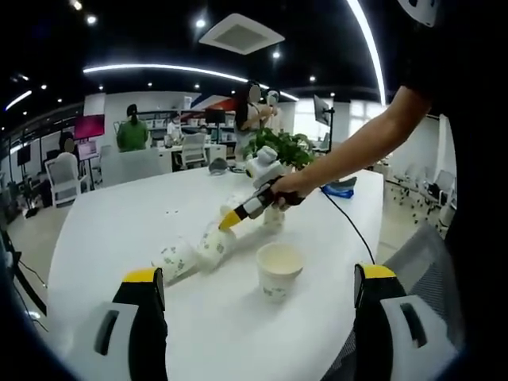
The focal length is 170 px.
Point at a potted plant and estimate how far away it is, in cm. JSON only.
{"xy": [294, 148], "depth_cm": 81.7}
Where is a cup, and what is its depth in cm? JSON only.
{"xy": [279, 261], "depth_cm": 23.9}
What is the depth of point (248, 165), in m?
0.371
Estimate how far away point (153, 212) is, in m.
0.527
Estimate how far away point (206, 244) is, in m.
0.321
